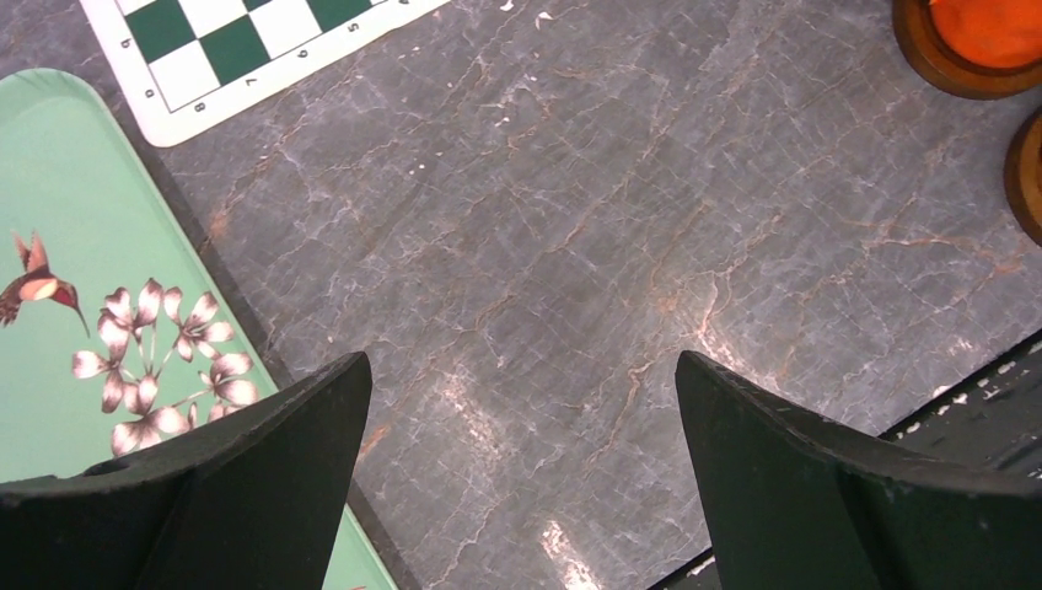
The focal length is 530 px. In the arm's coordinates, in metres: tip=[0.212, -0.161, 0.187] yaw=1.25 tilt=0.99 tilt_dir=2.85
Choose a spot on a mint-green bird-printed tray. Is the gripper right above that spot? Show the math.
Mint-green bird-printed tray: at (124, 380)
Where the gripper would land: (538, 358)
Error right in the picture ≈ -0.256 m
Error up in the picture ≈ -0.012 m
Picture right, in the arm's axes = (cos(yaw), sin(yaw)) = (cos(1.25), sin(1.25)) = (0.315, 0.949)
Picture up, in the arm's axes = (-sin(yaw), cos(yaw)) = (-0.949, 0.315)
Move = error right × picture right + error up × picture up = -0.256 × (0.315, 0.949) + (-0.012) × (-0.949, 0.315) = (-0.069, -0.247) m
Goal = tip + move = (0.212, -0.161) + (-0.069, -0.247) = (0.143, -0.408) m
Length of the move = √((-0.069)² + (-0.247)²) = 0.256 m
Lined up (within 0.02 m)? 0.256 ≥ 0.02, so no
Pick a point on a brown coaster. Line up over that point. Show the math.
Brown coaster: at (971, 80)
Where the gripper would land: (538, 358)
Error right in the picture ≈ 0.261 m
Error up in the picture ≈ 0.165 m
Picture right, in the arm's axes = (cos(yaw), sin(yaw)) = (cos(1.25), sin(1.25)) = (0.315, 0.949)
Picture up, in the arm's axes = (-sin(yaw), cos(yaw)) = (-0.949, 0.315)
Move = error right × picture right + error up × picture up = 0.261 × (0.315, 0.949) + 0.165 × (-0.949, 0.315) = (-0.074, 0.300) m
Goal = tip + move = (0.212, -0.161) + (-0.074, 0.300) = (0.138, 0.139) m
Length of the move = √((-0.074)² + 0.300²) = 0.309 m
Already lined up (within 0.02 m)? 0.309 ≥ 0.02, so no
